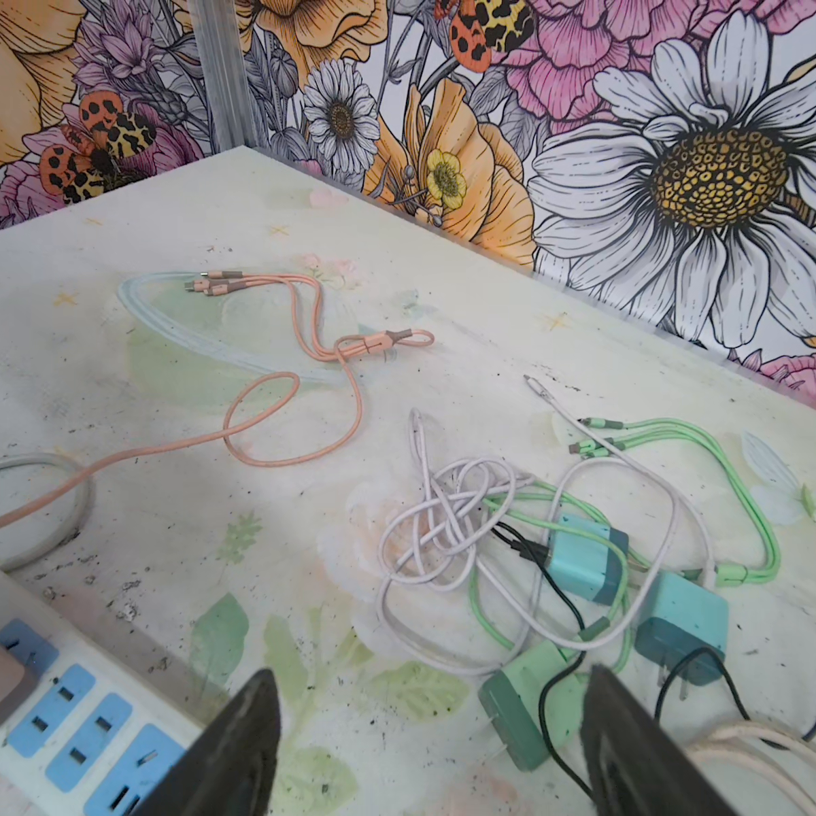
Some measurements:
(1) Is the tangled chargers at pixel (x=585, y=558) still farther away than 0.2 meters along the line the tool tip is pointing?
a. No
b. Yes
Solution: a. No
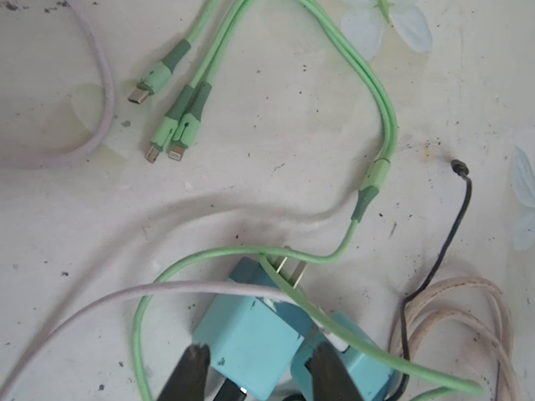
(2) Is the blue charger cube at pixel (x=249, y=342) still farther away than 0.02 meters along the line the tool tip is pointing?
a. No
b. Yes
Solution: b. Yes
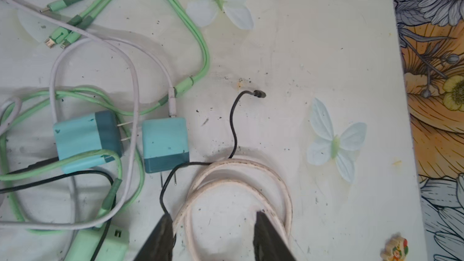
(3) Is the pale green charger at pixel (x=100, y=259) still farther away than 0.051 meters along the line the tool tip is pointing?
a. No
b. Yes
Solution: a. No
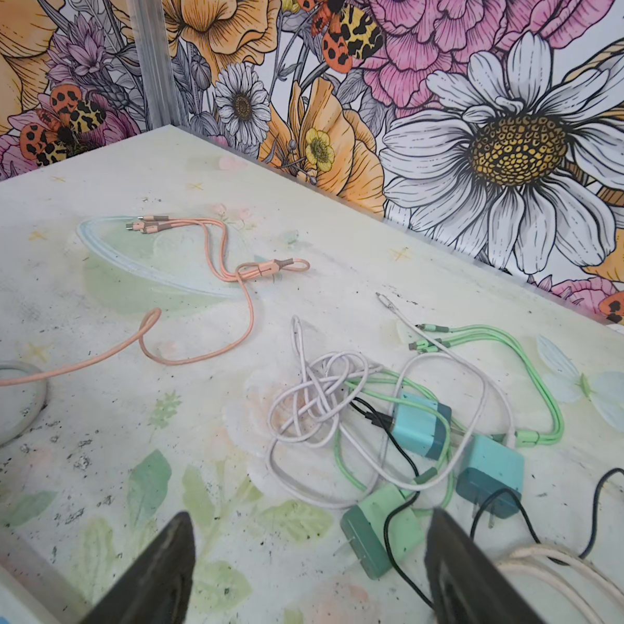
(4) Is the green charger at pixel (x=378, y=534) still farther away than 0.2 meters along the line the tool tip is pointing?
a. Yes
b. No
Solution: b. No
